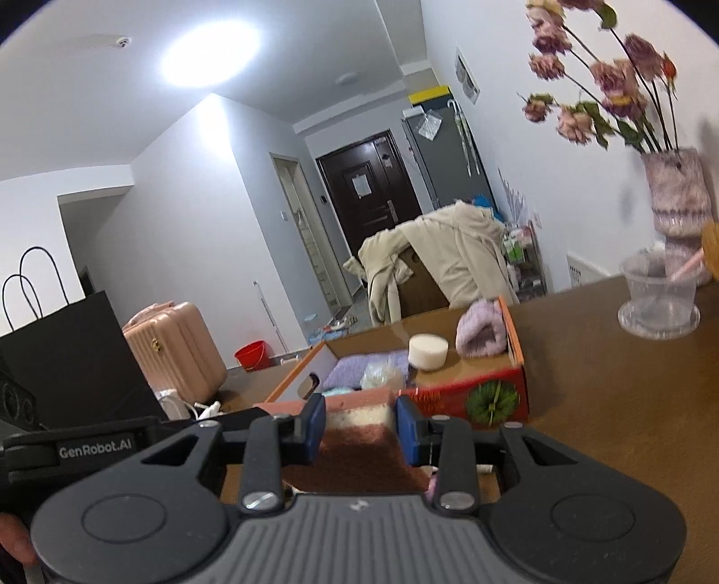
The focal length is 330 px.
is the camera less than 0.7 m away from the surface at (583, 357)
Yes.
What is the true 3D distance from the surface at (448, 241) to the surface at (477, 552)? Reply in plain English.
Around 1.13 m.
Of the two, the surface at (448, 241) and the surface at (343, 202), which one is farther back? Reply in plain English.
The surface at (343, 202) is deeper.
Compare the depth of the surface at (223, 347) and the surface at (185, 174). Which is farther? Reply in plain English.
The surface at (223, 347), by depth.
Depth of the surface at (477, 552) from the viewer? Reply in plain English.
The surface at (477, 552) sits about 0.04 m away.
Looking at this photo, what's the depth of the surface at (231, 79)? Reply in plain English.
2.27 m, roughly.
